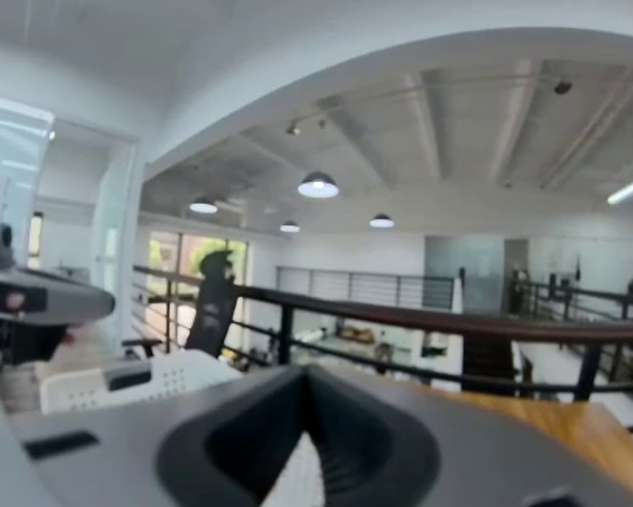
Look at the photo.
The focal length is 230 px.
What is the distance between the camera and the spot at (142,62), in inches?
72.7 in
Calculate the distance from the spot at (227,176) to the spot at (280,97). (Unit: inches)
200.8 in
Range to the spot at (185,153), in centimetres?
192.7 cm
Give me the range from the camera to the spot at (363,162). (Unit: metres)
5.013 m
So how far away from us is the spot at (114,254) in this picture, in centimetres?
198.1 cm
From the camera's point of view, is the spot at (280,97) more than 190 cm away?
Nope
